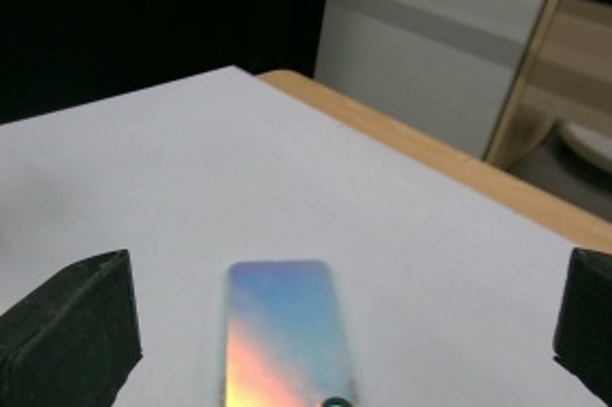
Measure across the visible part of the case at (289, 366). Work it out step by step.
Actual size ≈ 7.4 cm
Endpoints: (224, 369), (350, 365)
Apparent size = √((350 − 224)² + (369 − 365)²) = 126 px
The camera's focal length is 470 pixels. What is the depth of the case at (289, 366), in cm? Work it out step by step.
Depth = focal length × actual size / apparent size = 470 × 7.4 / 126 = 27.6 cm
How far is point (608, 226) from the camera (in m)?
0.450
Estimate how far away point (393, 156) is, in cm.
47.9
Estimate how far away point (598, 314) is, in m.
0.081
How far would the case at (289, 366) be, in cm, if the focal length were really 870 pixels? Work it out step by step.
Depth = focal length × actual size / apparent size = 870 × 7.4 / 126 = 51.1 cm
